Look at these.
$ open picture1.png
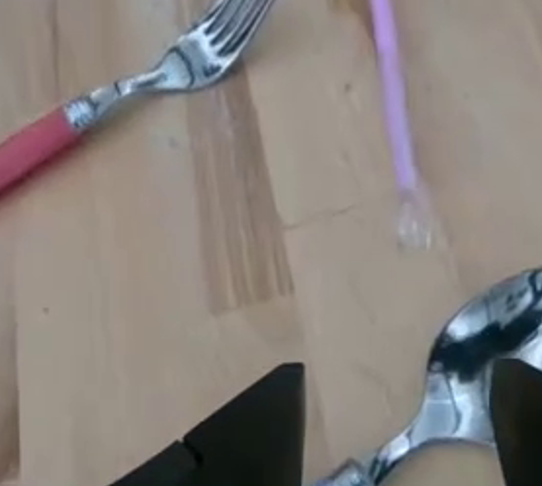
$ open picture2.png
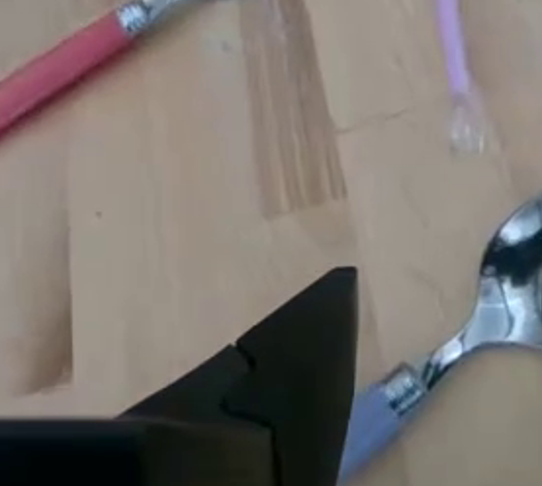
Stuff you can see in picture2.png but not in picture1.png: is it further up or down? down
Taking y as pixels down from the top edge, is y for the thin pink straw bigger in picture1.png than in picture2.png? yes
